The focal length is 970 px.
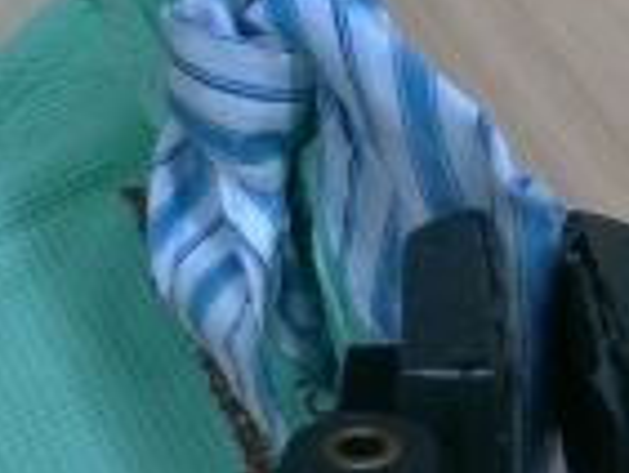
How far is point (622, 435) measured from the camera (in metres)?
0.074

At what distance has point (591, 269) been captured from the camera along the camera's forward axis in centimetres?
8.8

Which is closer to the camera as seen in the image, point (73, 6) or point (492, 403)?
point (492, 403)

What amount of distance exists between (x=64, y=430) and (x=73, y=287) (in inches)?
1.22

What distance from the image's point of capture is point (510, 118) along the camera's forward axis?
250mm

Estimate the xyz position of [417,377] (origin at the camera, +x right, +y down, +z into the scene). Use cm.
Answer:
(0.8, 1.1, 7.4)

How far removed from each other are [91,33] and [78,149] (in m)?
0.033

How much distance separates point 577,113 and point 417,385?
19.4cm

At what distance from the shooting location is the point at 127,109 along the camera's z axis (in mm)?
236

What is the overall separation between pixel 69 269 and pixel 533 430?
0.482ft

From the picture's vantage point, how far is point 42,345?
8.27 inches

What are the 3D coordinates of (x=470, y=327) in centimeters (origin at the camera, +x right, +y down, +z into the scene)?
(1.3, 0.7, 7.8)

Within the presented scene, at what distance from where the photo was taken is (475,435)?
0.073 m

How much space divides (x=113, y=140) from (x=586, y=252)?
160 millimetres

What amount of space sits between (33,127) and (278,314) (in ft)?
0.465

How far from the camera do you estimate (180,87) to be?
4.09 inches

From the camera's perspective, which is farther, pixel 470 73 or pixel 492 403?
pixel 470 73

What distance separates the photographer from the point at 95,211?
0.224 m

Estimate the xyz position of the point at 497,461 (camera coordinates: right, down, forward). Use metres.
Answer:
(0.014, 0.017, 0.074)

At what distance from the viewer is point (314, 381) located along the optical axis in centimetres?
11.0
